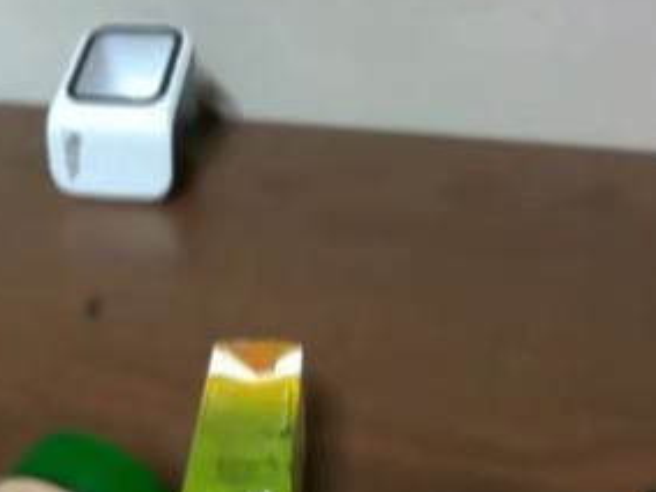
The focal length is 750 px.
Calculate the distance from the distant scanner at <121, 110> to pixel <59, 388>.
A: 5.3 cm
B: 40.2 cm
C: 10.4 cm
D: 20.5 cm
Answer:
D
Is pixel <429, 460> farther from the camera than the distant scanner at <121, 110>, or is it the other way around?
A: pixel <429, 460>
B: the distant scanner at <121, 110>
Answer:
B
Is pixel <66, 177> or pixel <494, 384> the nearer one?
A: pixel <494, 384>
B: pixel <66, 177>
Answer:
A
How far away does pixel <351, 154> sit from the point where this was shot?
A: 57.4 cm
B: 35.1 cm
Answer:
A
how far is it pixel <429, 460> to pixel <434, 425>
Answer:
2.1 cm.
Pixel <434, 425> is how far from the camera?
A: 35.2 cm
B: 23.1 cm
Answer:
A
